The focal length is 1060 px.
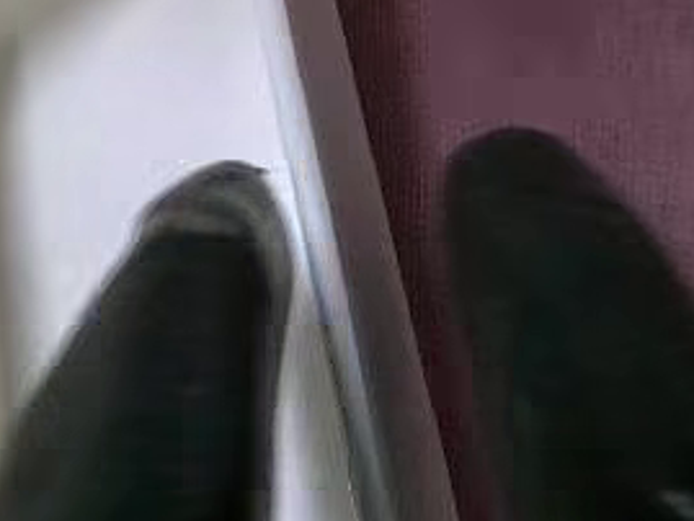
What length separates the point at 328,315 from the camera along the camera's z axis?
93mm

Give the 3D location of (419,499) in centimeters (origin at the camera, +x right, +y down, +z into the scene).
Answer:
(0.6, 2.1, 9.8)

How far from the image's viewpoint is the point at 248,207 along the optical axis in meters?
0.089

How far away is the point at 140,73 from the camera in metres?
0.154

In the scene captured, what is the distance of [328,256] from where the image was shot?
9.4cm

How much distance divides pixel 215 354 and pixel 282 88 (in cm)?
3.9

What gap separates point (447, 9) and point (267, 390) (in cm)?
8.6

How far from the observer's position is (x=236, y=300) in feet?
0.248

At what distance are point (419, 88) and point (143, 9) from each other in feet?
0.151

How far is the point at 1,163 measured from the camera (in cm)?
16.0

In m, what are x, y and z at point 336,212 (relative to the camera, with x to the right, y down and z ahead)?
(-0.001, -0.005, 0.098)

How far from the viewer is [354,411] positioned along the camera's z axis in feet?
0.298

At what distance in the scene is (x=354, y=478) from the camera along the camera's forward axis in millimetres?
92

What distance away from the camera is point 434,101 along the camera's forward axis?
0.465 feet

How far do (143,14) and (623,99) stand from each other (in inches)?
2.86

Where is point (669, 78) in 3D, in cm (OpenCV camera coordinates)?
(4.1, -2.3, 13.2)
